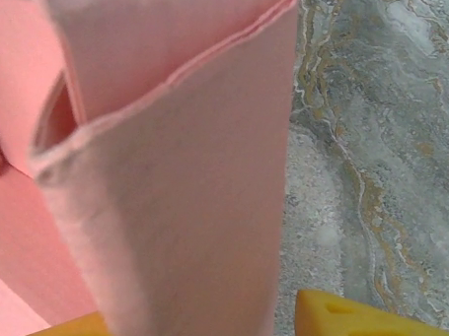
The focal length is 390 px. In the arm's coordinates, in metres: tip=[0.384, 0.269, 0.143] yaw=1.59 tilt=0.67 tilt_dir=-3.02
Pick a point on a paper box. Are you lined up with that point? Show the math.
Paper box: at (114, 184)
Where the gripper would land if lowered vertically: (248, 278)
Error right in the picture ≈ -0.009 m
Error up in the picture ≈ 0.021 m
Picture right, in the arm's axes = (cos(yaw), sin(yaw)) = (cos(1.59), sin(1.59)) = (-0.019, 1.000)
Picture up, in the arm's axes = (-sin(yaw), cos(yaw)) = (-1.000, -0.019)
Move = error right × picture right + error up × picture up = -0.009 × (-0.019, 1.000) + 0.021 × (-1.000, -0.019) = (-0.021, -0.009) m
Target = tip + move = (0.384, 0.269) + (-0.021, -0.009) = (0.363, 0.260) m
Length of the move = √((-0.021)² + (-0.009)²) = 0.023 m
Lined up (within 0.02 m)? 0.023 ≥ 0.02, so no
